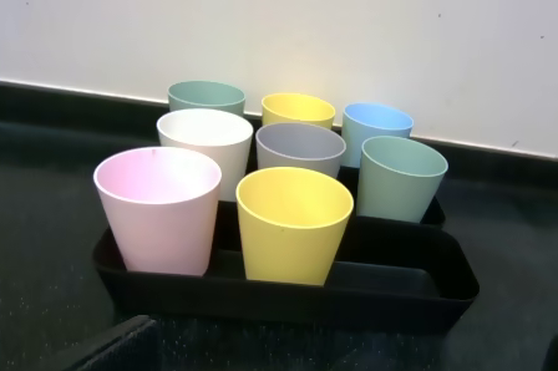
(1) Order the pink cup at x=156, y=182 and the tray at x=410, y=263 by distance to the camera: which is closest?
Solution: The pink cup
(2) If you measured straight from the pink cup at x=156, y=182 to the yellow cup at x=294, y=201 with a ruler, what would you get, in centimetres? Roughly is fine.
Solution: About 10 centimetres
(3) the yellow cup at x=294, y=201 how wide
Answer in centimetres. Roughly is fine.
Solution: About 6 centimetres
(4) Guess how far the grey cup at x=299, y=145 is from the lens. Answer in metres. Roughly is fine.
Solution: About 0.38 metres
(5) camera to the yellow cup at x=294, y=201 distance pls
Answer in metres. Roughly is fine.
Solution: About 0.30 metres
